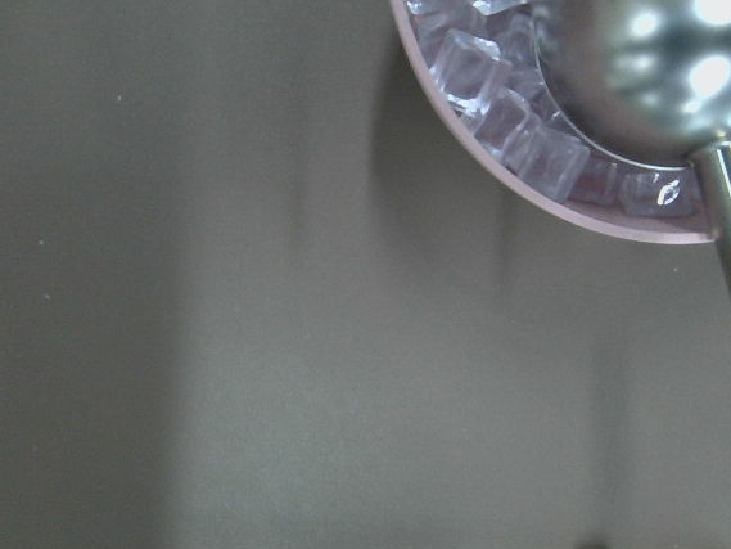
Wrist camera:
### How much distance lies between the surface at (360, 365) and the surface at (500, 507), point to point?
Looks like 10.6cm.

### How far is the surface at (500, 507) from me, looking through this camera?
It's roughly 30.6cm from the lens.

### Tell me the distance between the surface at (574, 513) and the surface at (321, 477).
About 13.5cm.

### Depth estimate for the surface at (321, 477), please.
29.8cm.

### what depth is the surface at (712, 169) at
It's roughly 18.8cm from the lens.

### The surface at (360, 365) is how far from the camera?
Roughly 29.3cm.

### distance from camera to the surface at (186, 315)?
I'd say 28.4cm.

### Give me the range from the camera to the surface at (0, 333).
The surface at (0, 333) sits about 27.9cm away.

